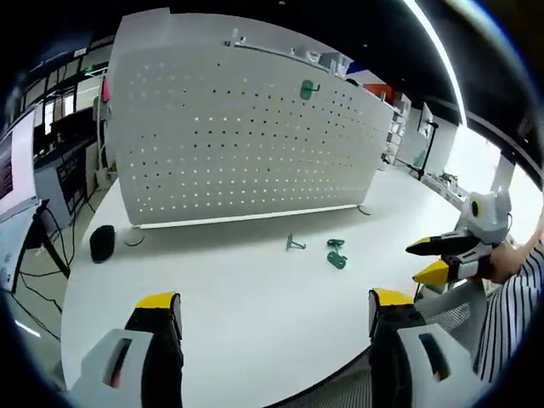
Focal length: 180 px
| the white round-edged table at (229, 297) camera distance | 25.7 cm |
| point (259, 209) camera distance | 43.8 cm |
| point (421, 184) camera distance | 132.6 cm |
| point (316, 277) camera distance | 32.0 cm |
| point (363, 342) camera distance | 20.5 cm |
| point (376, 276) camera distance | 33.5 cm |
